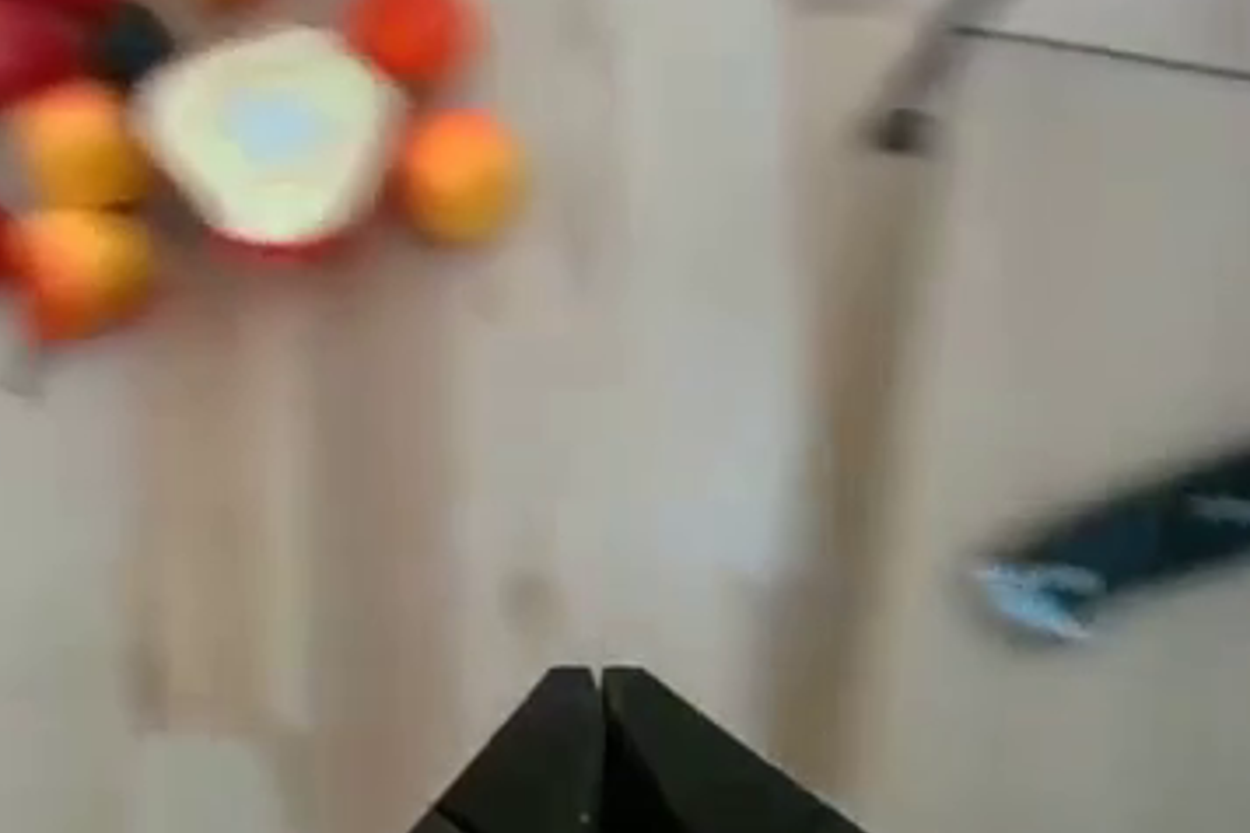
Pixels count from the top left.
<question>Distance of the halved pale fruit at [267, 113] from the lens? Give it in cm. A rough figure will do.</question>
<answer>27 centimeters</answer>
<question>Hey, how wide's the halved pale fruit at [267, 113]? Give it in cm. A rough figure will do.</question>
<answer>6 centimeters</answer>
